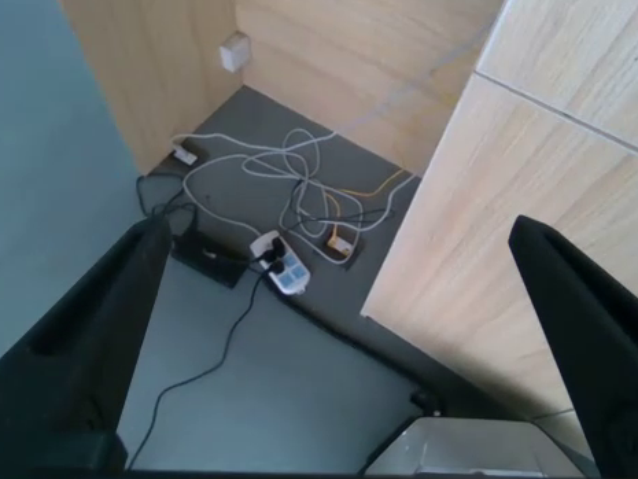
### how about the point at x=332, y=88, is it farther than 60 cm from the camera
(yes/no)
yes

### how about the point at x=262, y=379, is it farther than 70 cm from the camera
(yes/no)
yes

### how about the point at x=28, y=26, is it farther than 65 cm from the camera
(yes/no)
yes

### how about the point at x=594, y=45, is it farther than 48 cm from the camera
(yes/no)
no

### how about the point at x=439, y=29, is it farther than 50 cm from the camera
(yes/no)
yes

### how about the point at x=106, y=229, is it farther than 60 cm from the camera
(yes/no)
yes

